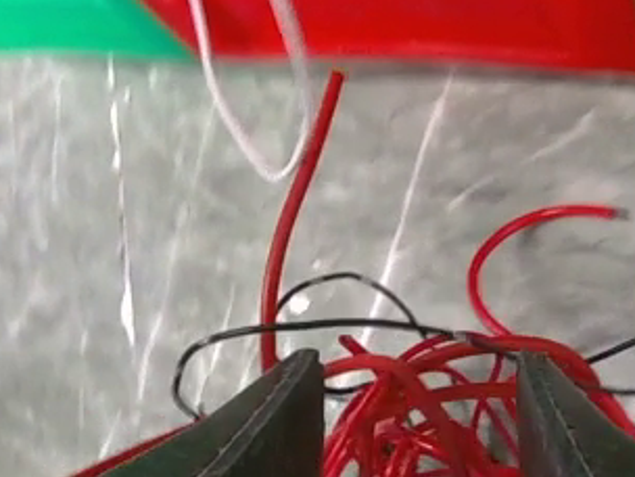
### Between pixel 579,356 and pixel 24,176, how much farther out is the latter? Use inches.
Pixel 24,176 is 6.4 inches farther back.

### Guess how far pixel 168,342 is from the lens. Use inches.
I'd estimate 11.7 inches.

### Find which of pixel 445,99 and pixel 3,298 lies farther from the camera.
The farther one is pixel 3,298.

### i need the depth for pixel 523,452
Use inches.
Approximately 4.8 inches.

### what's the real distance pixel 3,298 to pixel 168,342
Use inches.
Best guess: 4.3 inches.

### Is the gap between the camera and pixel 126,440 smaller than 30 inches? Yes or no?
yes

